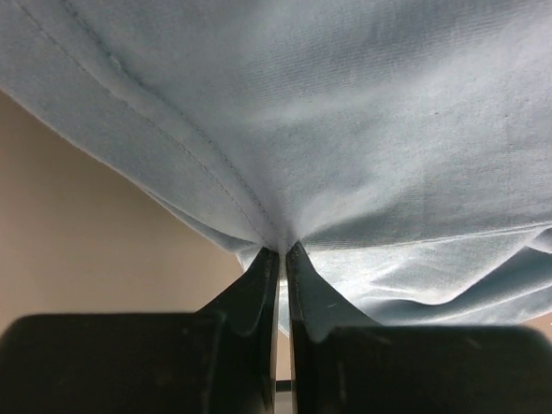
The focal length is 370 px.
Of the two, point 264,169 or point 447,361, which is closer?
point 447,361

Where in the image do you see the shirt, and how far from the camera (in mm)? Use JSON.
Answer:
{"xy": [352, 120], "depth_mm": 103}

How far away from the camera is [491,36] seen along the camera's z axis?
3.18 inches

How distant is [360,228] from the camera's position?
14.2cm

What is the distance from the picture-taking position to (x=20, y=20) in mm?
71

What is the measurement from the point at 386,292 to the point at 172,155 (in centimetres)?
12.7

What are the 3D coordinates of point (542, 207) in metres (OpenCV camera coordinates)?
(0.089, 0.000, 0.119)

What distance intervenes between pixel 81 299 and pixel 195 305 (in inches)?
2.21

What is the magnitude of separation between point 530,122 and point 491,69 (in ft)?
0.08

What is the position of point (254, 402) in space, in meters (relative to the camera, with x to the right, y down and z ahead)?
(-0.004, 0.035, 0.066)

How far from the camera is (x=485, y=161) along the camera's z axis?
114 millimetres

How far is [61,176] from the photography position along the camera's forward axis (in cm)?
11.7

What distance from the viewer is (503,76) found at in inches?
3.60

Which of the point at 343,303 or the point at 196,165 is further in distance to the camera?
the point at 196,165

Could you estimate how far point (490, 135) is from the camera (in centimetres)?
10.7

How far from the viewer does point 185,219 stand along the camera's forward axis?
5.10 inches

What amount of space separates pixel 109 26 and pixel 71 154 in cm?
4.9

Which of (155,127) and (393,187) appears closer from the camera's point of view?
(155,127)
